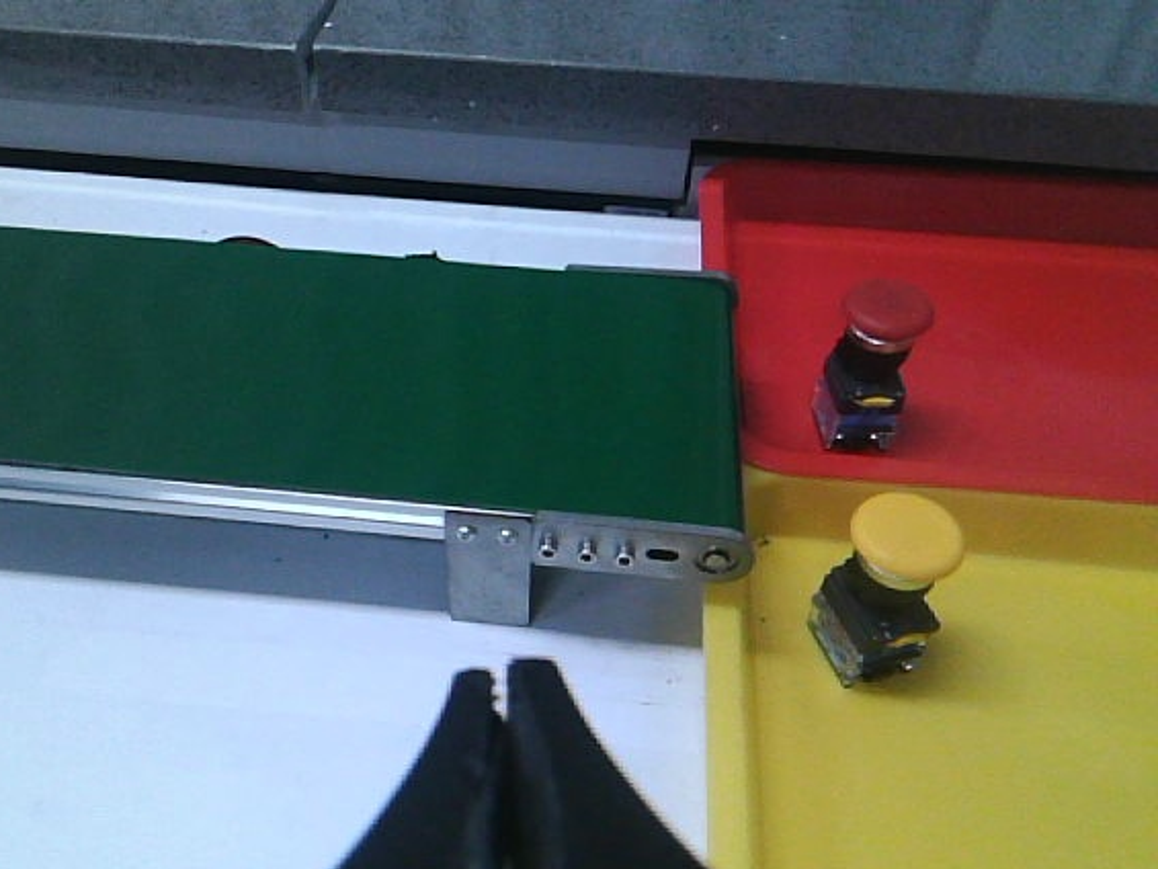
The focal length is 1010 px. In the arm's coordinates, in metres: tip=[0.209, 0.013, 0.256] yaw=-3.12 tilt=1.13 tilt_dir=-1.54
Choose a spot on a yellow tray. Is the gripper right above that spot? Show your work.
Yellow tray: at (964, 841)
Spot straight below the gripper: below the image
Error right in the image ≈ 0.150 m
Error up in the image ≈ 0.096 m
Image right, in the arm's axes = (cos(yaw), sin(yaw)) = (cos(-3.12), sin(-3.12)) = (-1.000, -0.022)
Image up, in the arm's axes = (-sin(yaw), cos(yaw)) = (0.022, -1.000)
Move = error right × image right + error up × image up = 0.150 × (-1.000, -0.022) + 0.096 × (0.022, -1.000) = (-0.148, -0.099) m
Target = tip + move = (0.209, 0.013) + (-0.148, -0.099) = (0.061, -0.086) m
Length of the move = √((-0.148)² + (-0.099)²) = 0.178 m
Lined up (within 0.02 m)? 0.178 ≥ 0.02, so no
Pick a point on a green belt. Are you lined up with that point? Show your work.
Green belt: at (300, 369)
Spot straight below the gripper: below the image
Error right in the image ≈ -0.091 m
Error up in the image ≈ 0.265 m
Image right, in the arm's axes = (cos(yaw), sin(yaw)) = (cos(-3.12), sin(-3.12)) = (-1.000, -0.022)
Image up, in the arm's axes = (-sin(yaw), cos(yaw)) = (0.022, -1.000)
Move = error right × image right + error up × image up = -0.091 × (-1.000, -0.022) + 0.265 × (0.022, -1.000) = (0.097, -0.263) m
Target = tip + move = (0.209, 0.013) + (0.097, -0.263) = (0.306, -0.250) m
Length of the move = √(0.097² + (-0.263)²) = 0.280 m
Lined up (within 0.02 m)? 0.280 ≥ 0.02, so no
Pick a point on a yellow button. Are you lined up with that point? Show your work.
Yellow button: at (900, 578)
Spot straight below the gripper: below the image
Error right in the image ≈ 0.127 m
Error up in the image ≈ 0.155 m
Image right, in the arm's axes = (cos(yaw), sin(yaw)) = (cos(-3.12), sin(-3.12)) = (-1.000, -0.022)
Image up, in the arm's axes = (-sin(yaw), cos(yaw)) = (0.022, -1.000)
Move = error right × image right + error up × image up = 0.127 × (-1.000, -0.022) + 0.155 × (0.022, -1.000) = (-0.124, -0.158) m
Target = tip + move = (0.209, 0.013) + (-0.124, -0.158) = (0.085, -0.145) m
Length of the move = √((-0.124)² + (-0.158)²) = 0.201 m
Lined up (within 0.02 m)? 0.201 ≥ 0.02, so no
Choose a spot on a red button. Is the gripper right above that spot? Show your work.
Red button: at (876, 355)
Spot straight below the gripper: below the image
Error right in the image ≈ 0.155 m
Error up in the image ≈ 0.284 m
Image right, in the arm's axes = (cos(yaw), sin(yaw)) = (cos(-3.12), sin(-3.12)) = (-1.000, -0.022)
Image up, in the arm's axes = (-sin(yaw), cos(yaw)) = (0.022, -1.000)
Move = error right × image right + error up × image up = 0.155 × (-1.000, -0.022) + 0.284 × (0.022, -1.000) = (-0.149, -0.287) m
Target = tip + move = (0.209, 0.013) + (-0.149, -0.287) = (0.060, -0.274) m
Length of the move = √((-0.149)² + (-0.287)²) = 0.323 m
Lined up (within 0.02 m)? 0.323 ≥ 0.02, so no
